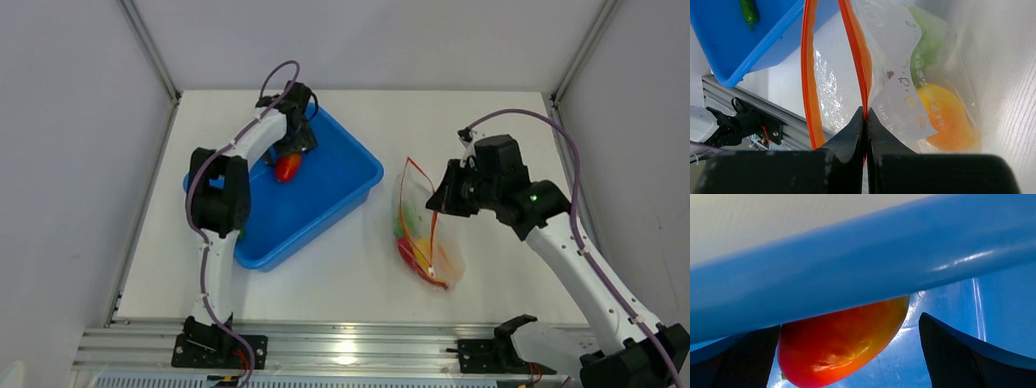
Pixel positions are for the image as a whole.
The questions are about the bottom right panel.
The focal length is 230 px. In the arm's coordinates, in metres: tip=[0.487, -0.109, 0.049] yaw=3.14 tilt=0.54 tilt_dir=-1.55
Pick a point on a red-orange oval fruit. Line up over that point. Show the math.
Red-orange oval fruit: at (836, 345)
Spot straight below the gripper: (846, 315)
Error right in the image ≈ -0.004 m
Error up in the image ≈ -0.007 m
Image right, in the arm's axes = (cos(yaw), sin(yaw)) = (cos(3.14), sin(3.14)) = (-1.000, 0.002)
Image up, in the arm's axes = (-sin(yaw), cos(yaw)) = (-0.002, -1.000)
Move = error right × image right + error up × image up = -0.004 × (-1.000, 0.002) + (-0.007) × (-0.002, -1.000) = (0.004, 0.007) m
Goal = tip + move = (0.487, -0.109) + (0.004, 0.007) = (0.491, -0.102) m
Length of the move = √(0.004² + 0.007²) = 0.008 m
Lined up already (within 0.02 m)? 0.008 < 0.02, so yes
